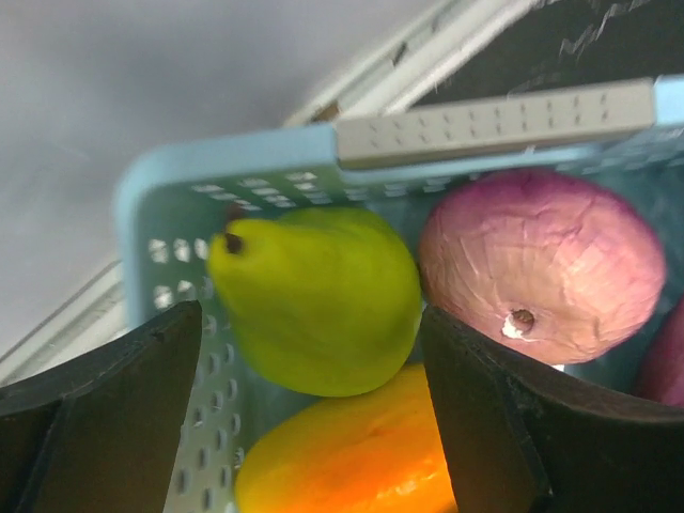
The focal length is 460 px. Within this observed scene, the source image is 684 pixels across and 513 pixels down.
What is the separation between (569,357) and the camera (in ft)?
0.52

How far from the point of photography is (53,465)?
0.209ft

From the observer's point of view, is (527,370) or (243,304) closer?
(527,370)

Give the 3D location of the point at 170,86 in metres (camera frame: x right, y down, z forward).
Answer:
(-0.057, -0.056, 0.150)

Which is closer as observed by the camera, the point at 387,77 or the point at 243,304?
the point at 243,304

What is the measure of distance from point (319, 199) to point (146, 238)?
0.208 ft

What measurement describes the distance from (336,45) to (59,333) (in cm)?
22.3

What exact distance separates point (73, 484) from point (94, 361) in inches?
1.10

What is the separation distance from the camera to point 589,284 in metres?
0.14

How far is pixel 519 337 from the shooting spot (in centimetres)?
15.7

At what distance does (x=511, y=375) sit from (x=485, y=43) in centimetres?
16.6

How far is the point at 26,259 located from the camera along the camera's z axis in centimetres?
18.2

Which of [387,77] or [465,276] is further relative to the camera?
[387,77]

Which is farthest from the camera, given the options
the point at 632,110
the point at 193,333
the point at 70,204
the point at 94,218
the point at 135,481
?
the point at 94,218

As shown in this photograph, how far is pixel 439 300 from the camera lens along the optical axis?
164 millimetres

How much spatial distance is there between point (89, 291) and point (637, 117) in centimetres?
26.5

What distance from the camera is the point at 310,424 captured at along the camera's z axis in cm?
17.1

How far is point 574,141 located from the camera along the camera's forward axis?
5.01 inches

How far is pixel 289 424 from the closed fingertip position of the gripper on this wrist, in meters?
0.06

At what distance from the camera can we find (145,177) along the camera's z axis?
0.418ft

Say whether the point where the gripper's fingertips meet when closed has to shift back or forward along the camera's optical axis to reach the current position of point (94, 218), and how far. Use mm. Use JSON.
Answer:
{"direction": "forward", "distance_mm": 44}

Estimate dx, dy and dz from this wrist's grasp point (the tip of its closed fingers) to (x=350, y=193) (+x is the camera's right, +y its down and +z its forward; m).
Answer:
(0.014, -0.042, 0.022)

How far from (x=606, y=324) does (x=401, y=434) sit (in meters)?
0.07

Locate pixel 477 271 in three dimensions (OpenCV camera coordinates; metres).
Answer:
(0.043, 0.005, 0.150)

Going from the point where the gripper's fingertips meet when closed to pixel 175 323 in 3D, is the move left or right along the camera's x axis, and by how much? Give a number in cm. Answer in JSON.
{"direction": "left", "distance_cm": 3.4}

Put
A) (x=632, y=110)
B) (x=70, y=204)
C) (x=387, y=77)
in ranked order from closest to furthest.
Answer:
(x=632, y=110) → (x=70, y=204) → (x=387, y=77)

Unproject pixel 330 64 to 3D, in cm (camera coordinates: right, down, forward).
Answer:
(-0.5, -8.9, 21.6)
